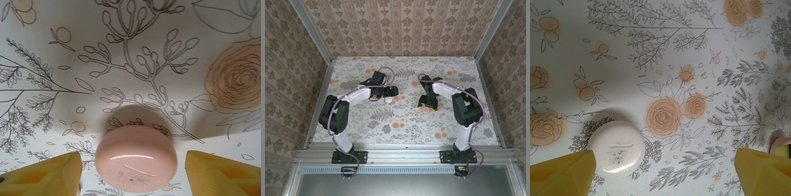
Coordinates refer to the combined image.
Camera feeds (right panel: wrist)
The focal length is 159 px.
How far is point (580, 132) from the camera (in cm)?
13.6
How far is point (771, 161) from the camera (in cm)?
7.1
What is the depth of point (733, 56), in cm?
20.9
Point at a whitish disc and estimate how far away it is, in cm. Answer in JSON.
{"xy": [616, 149], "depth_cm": 12.8}
